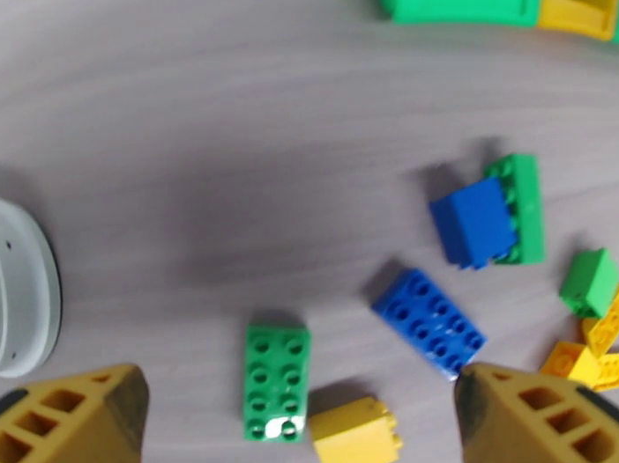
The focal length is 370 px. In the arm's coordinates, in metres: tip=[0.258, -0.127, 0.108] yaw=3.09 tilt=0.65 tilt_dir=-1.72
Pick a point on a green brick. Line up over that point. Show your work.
Green brick: at (278, 381)
Where the gripper would land: (284, 340)
Gap right in the picture ≈ -0.003 m
Gap up in the picture ≈ -0.021 m
Picture right, in the arm's axes = (cos(yaw), sin(yaw)) = (cos(3.09), sin(3.09)) = (-0.999, 0.052)
Picture up, in the arm's axes = (-sin(yaw), cos(yaw)) = (-0.052, -0.999)
Move = gap right * picture right + gap up * picture up = -0.003 * (-0.999, 0.052) + (-0.021) * (-0.052, -0.999) = (0.004, 0.021) m
New position = tip + move = (0.258, -0.127) + (0.004, 0.021) = (0.262, -0.106) m
Length of the move = sqrt(0.004^2 + 0.021^2) = 0.021 m
Lined up before moving (within 0.02 m)? 0.021 >= 0.02, so no
